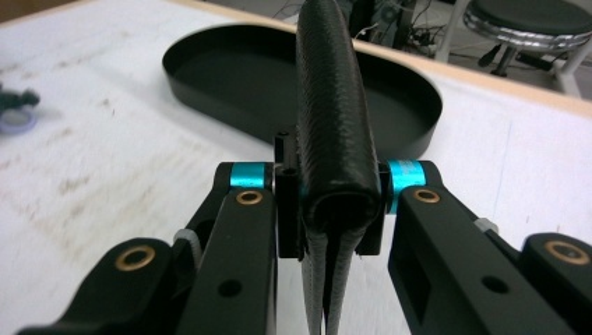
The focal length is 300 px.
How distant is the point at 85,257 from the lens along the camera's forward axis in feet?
0.644

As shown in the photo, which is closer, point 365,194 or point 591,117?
point 365,194

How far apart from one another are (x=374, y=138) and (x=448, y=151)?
6.5 cm

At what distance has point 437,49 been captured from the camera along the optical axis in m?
1.585

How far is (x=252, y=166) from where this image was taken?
0.322 feet

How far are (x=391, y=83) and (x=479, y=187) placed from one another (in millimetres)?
144

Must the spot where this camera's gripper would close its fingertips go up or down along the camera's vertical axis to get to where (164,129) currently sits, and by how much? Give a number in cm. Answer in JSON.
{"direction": "up", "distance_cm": 4.3}

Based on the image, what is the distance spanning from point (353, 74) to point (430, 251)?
0.182 feet

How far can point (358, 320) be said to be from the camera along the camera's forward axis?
17.0 cm

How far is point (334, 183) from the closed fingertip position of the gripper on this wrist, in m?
0.045

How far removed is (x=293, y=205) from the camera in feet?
0.303

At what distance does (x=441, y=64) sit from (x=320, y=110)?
385 millimetres

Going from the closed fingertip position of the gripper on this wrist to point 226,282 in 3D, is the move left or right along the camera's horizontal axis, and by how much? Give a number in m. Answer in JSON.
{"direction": "left", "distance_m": 0.021}

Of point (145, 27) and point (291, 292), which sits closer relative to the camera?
point (291, 292)

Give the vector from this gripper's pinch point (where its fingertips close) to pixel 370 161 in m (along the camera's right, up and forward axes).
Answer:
(0.009, 0.008, -0.039)

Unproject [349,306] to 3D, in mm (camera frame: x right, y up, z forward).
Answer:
(31, -81, 176)

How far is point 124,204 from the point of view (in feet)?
0.740

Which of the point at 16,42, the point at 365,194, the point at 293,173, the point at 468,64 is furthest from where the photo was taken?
the point at 468,64

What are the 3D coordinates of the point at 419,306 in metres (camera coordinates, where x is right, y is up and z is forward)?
(0.028, -0.032, 0.068)

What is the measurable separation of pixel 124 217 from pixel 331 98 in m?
0.197

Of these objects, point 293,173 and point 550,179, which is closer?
point 293,173

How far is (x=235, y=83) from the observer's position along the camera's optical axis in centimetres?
34.4

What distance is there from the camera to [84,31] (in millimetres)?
445

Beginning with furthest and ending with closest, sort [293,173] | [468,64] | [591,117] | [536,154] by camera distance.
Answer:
[468,64]
[591,117]
[536,154]
[293,173]

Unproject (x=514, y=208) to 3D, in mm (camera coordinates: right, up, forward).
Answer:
(162, -31, 223)

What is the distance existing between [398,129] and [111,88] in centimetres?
31.2

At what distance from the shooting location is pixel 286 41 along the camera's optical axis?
1.207 ft
